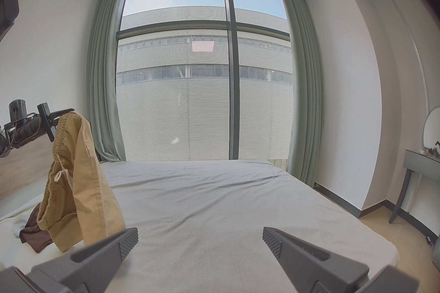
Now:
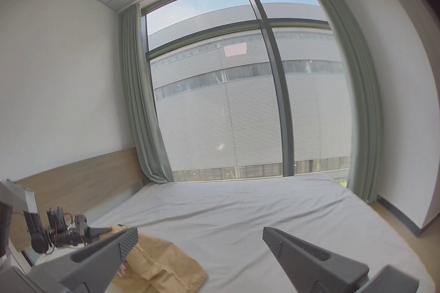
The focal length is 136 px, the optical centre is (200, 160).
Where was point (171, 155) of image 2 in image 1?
[125, 134]
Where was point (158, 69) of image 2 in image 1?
[124, 53]
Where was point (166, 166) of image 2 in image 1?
[120, 145]
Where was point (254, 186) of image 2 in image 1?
[201, 165]
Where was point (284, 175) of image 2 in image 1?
[229, 159]
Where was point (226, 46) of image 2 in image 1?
[195, 41]
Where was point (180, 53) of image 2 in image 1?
[149, 39]
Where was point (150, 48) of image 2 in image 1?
[122, 28]
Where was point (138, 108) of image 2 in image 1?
[99, 84]
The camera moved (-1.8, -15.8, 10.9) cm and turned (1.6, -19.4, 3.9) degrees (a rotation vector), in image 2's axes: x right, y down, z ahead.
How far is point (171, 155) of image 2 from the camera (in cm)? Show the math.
Same point in image 1: (125, 134)
Lens distortion: too large to triangulate
Estimated depth ≈ 162.5 cm
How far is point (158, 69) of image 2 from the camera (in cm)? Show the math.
Same point in image 1: (124, 53)
Lens distortion: too large to triangulate
Estimated depth ≈ 145.0 cm
